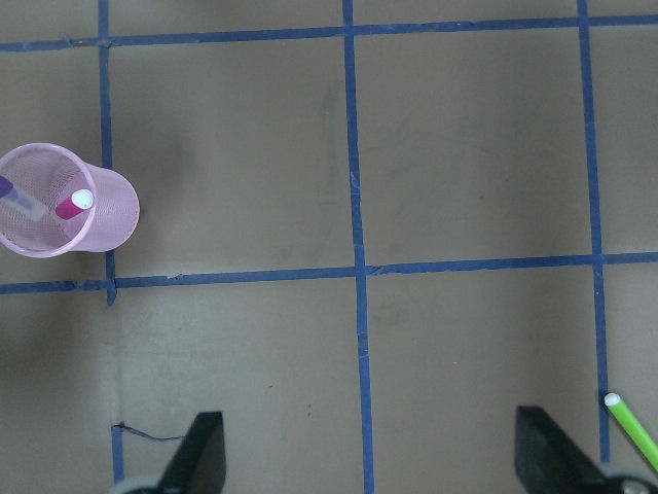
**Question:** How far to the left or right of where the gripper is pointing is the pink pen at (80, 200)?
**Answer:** 200 mm left.

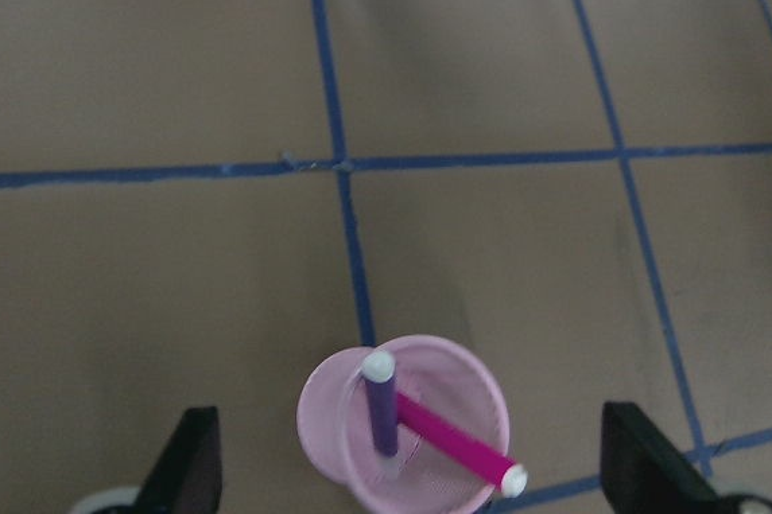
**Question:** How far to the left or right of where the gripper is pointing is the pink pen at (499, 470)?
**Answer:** 52 mm right.

